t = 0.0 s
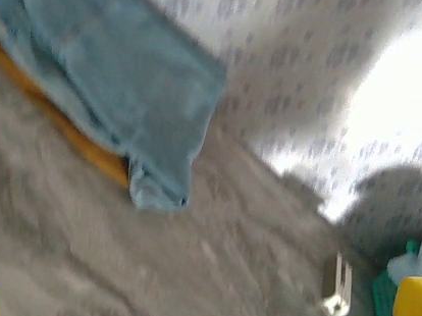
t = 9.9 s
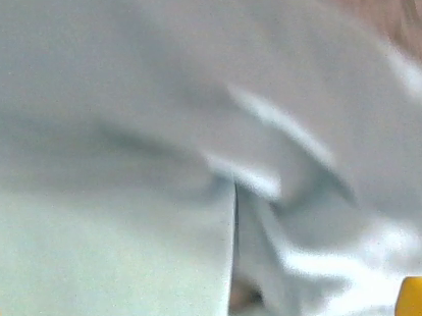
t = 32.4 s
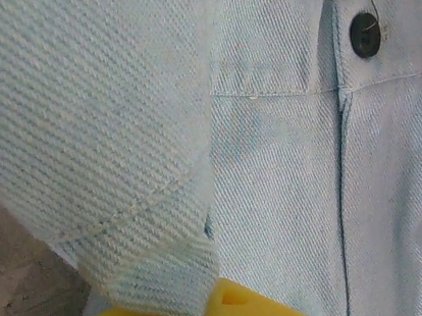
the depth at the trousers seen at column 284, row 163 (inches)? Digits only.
6.8
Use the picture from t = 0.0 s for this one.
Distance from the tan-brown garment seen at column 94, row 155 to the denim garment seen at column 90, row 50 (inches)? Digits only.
4.7
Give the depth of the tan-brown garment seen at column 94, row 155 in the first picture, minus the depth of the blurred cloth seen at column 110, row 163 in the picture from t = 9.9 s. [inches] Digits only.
7.0
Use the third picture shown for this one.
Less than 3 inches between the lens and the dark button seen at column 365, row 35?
No.
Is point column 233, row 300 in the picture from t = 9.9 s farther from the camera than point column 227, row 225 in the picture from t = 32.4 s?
Yes.
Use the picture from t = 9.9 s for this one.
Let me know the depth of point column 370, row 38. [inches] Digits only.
15.7
